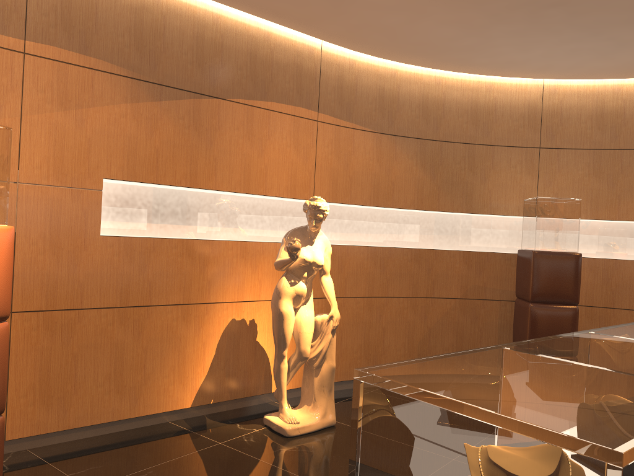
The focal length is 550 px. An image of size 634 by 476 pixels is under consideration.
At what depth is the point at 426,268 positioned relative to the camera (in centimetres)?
581

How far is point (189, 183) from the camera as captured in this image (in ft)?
14.1

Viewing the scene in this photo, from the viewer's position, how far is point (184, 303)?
170 inches

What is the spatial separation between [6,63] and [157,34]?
108cm

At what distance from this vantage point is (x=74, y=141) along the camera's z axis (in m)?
3.74

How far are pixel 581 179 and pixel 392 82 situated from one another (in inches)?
89.3

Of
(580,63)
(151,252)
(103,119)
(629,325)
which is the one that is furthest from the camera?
(580,63)

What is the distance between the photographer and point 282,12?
4.43m

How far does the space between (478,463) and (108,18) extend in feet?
12.7

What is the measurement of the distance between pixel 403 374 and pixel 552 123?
17.7ft

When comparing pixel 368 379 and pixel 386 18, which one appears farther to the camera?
pixel 386 18

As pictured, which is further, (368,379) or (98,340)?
(98,340)

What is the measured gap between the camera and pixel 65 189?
12.2 ft

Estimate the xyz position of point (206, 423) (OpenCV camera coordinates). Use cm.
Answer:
(-88, 147, 436)

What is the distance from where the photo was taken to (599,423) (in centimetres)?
100

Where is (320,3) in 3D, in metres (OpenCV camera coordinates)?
(0.03, -1.80, 4.21)

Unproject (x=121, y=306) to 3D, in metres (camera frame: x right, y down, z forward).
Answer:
(-1.43, 0.50, 3.99)

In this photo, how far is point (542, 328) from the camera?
16.7 feet

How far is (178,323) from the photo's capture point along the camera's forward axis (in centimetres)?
429

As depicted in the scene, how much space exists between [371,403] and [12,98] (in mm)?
3281

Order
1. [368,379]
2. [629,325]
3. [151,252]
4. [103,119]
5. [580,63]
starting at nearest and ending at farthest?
[368,379] < [629,325] < [103,119] < [151,252] < [580,63]

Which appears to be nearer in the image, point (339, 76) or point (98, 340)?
point (98, 340)

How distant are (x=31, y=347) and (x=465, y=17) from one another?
3987mm
